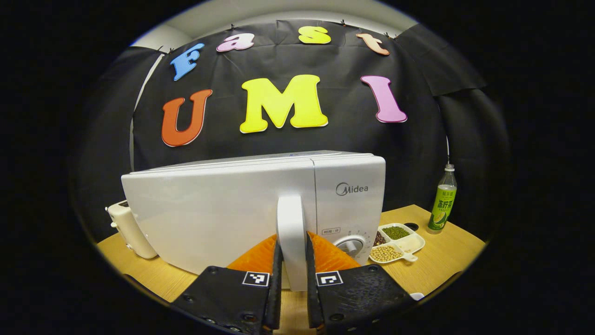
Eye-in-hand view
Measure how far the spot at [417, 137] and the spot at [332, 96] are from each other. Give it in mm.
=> Looks like 445 millimetres.
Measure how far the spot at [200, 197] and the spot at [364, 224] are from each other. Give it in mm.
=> Looks like 166 millimetres.
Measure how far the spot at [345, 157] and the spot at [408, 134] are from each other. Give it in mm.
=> Looks like 615 millimetres.
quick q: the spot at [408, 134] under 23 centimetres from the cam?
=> nope
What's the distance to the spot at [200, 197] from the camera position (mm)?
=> The camera is 121 millimetres from the spot at [200, 197].
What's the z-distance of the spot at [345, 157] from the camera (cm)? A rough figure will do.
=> The spot at [345, 157] sits about 13 centimetres away.
